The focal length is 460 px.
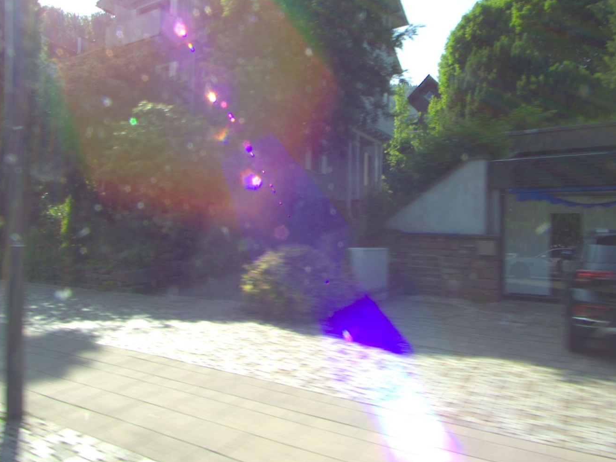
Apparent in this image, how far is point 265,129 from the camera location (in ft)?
49.4

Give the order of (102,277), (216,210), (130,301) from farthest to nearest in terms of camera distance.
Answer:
(216,210)
(102,277)
(130,301)

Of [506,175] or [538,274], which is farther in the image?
[538,274]

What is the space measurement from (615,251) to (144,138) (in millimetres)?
10184

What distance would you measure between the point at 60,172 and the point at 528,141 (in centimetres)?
1439

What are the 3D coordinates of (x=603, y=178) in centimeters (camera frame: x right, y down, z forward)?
(601, -103, 952)

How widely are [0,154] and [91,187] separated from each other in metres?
3.08

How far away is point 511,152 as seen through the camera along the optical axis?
43.8 feet

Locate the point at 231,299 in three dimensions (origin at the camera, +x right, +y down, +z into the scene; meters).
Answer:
(-1.56, 1.36, 9.35)

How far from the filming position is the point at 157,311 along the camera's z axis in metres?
7.98

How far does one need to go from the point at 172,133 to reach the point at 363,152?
48.1 ft

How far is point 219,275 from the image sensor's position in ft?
38.0

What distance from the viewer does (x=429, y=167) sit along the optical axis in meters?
11.5

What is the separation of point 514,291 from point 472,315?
12.7 feet

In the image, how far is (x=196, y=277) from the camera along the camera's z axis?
11.5 meters

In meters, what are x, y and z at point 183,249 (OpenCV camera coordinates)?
(-3.17, 0.45, 11.54)

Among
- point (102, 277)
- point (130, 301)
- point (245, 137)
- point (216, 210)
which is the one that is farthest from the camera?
point (245, 137)

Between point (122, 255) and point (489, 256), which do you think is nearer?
point (489, 256)

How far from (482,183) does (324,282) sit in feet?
16.2

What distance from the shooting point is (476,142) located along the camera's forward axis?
1124cm

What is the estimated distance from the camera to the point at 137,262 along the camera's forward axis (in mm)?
10860

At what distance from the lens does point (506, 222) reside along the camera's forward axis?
11.2 m

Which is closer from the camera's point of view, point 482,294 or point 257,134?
point 482,294
